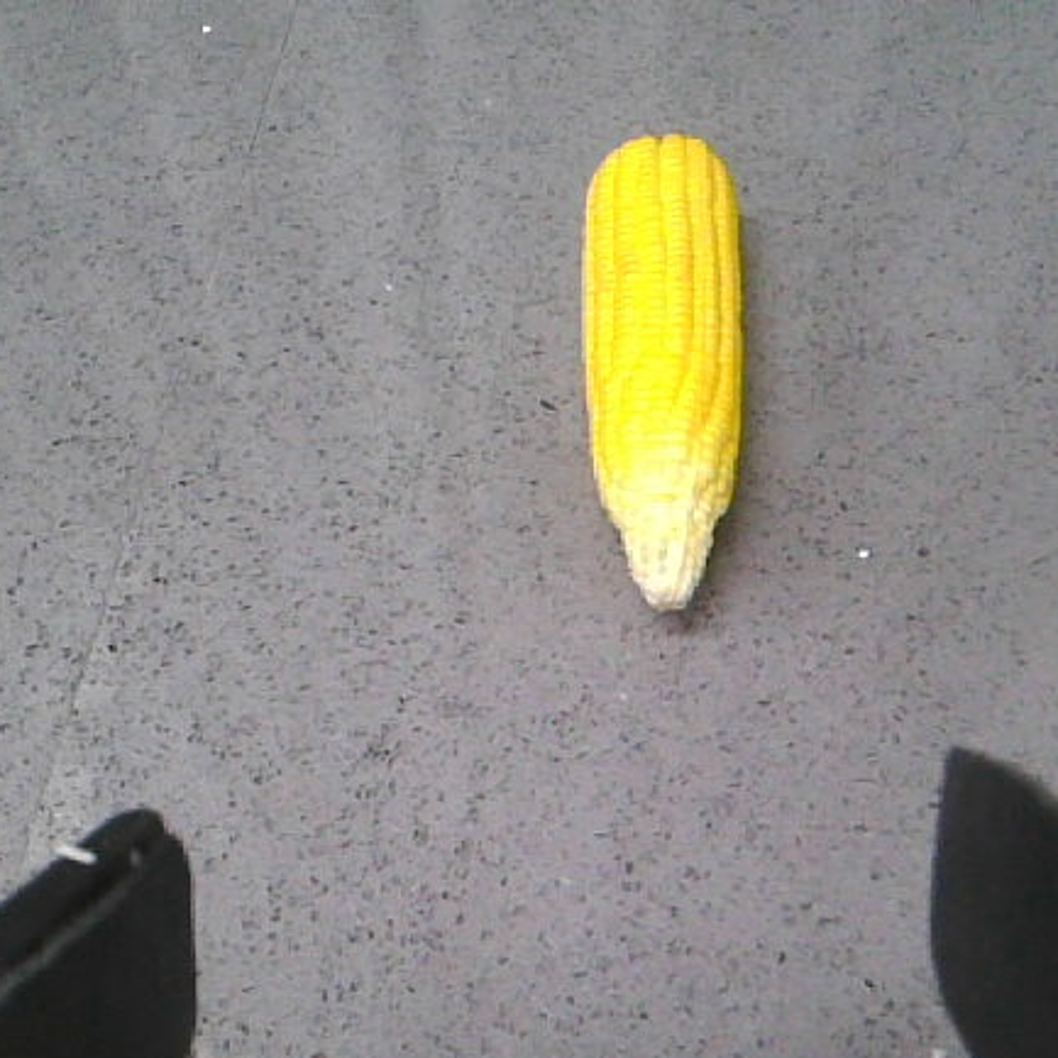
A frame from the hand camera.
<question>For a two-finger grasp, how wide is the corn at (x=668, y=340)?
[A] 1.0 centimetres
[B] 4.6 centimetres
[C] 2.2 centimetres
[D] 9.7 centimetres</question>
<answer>B</answer>
